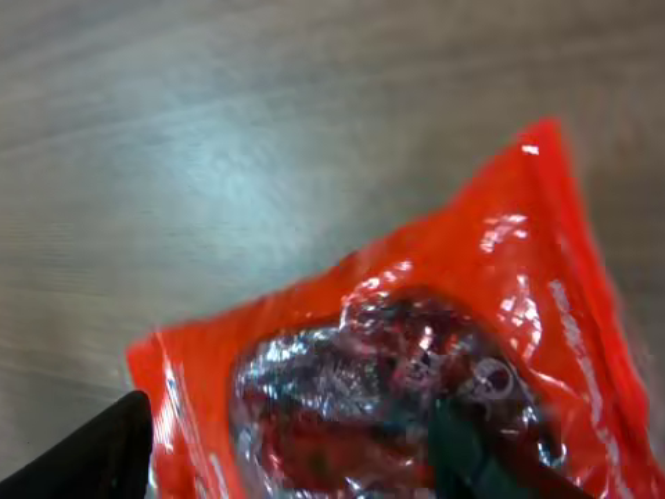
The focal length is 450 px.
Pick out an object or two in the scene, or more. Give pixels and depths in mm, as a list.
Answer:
- bag [406, 347]: 114 mm

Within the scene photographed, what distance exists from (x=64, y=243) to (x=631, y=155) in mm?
208

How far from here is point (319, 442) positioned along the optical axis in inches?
4.82

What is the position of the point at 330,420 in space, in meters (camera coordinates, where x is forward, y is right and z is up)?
(0.121, -0.001, -0.046)

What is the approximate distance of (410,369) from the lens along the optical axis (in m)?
0.114

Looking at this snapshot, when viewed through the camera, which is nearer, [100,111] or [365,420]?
[365,420]

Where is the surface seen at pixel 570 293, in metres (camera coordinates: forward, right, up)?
(0.108, 0.054, -0.010)

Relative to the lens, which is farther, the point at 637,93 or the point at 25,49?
the point at 25,49

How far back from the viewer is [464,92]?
0.124 metres

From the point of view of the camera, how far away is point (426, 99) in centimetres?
12.8

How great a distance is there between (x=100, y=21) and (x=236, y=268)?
12.1cm

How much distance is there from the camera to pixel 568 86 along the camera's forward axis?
4.53 inches

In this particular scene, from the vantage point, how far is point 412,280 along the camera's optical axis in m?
0.119

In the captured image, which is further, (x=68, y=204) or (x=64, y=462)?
(x=68, y=204)

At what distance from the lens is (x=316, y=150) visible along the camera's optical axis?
14.2cm

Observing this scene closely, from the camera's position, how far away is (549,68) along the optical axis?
0.116m

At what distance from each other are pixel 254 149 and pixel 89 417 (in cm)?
14.3

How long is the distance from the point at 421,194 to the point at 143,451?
0.095m
